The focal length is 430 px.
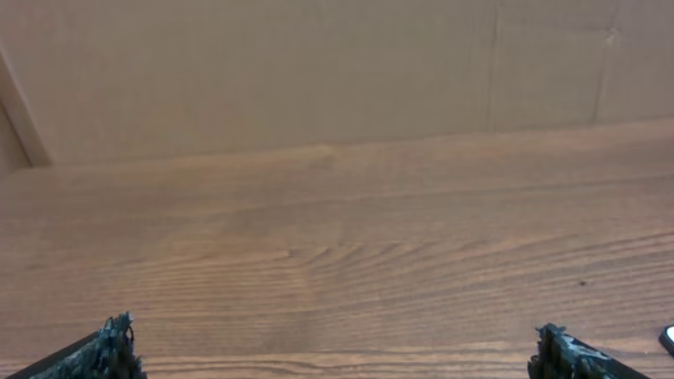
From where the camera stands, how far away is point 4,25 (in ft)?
1.903

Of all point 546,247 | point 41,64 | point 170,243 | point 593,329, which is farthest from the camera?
point 41,64

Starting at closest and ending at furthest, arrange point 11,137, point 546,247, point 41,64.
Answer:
point 546,247
point 41,64
point 11,137

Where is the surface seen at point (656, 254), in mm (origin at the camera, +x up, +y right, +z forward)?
(-54, 266, 346)

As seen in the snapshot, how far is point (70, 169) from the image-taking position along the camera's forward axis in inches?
26.06

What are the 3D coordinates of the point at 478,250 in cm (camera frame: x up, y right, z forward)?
(-5.4, 12.6, 37.7)

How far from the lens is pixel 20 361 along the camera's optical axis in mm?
323

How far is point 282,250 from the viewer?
410mm

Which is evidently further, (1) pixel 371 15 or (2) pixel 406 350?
(1) pixel 371 15

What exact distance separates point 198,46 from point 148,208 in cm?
22.8

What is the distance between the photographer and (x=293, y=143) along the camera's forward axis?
2.078 feet

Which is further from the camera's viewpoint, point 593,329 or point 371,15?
point 371,15

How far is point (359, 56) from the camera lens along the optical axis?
572 mm

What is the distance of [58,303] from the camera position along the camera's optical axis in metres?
0.378

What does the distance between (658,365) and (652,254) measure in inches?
4.75

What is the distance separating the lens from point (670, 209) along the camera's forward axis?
39.8 centimetres

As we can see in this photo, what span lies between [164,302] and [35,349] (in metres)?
0.100

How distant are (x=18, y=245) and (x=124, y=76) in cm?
26.3

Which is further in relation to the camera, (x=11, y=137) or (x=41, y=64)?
(x=11, y=137)

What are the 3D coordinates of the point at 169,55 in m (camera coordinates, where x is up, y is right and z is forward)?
(0.183, -0.229, 0.586)

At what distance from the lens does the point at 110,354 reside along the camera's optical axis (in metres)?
0.086

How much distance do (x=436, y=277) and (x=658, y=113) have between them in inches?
18.30

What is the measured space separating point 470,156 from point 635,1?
10.82 inches
